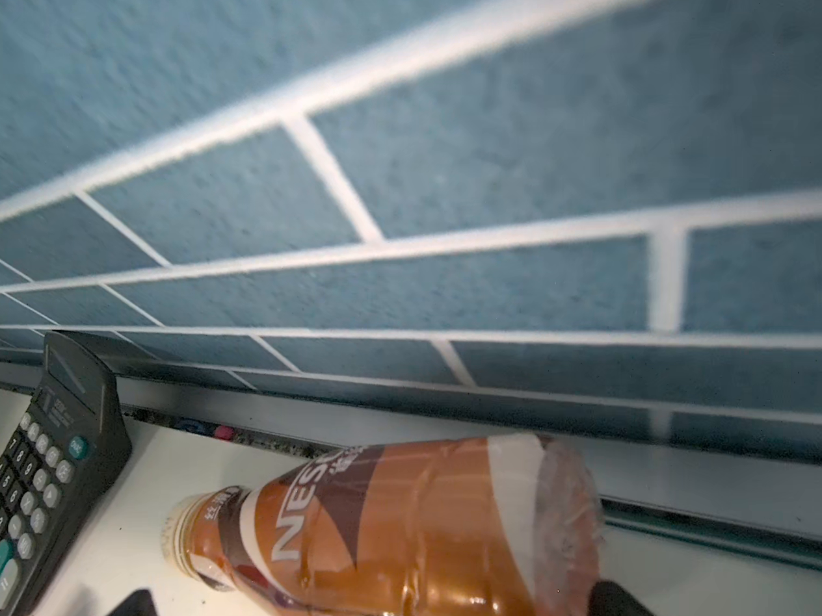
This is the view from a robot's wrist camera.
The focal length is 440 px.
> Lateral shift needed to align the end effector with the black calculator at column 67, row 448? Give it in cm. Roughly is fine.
18 to the left
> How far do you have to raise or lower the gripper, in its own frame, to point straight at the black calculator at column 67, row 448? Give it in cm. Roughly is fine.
8 down
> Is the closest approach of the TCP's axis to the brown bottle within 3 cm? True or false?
True
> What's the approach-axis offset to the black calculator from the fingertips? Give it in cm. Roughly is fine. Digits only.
16
